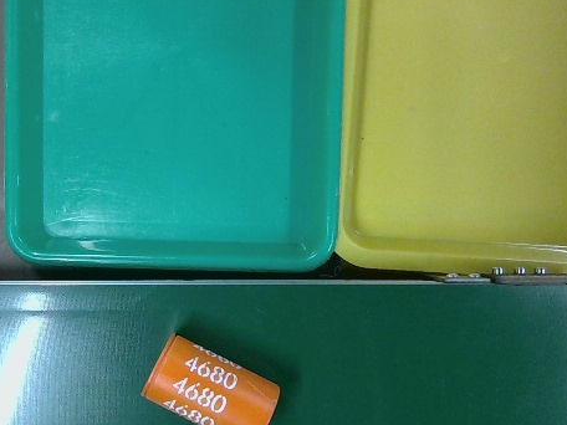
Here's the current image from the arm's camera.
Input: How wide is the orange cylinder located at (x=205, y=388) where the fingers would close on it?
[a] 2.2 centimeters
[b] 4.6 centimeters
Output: b
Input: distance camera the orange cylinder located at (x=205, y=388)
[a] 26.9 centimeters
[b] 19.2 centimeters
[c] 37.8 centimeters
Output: c
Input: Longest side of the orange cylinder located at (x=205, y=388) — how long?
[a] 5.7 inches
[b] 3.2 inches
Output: b
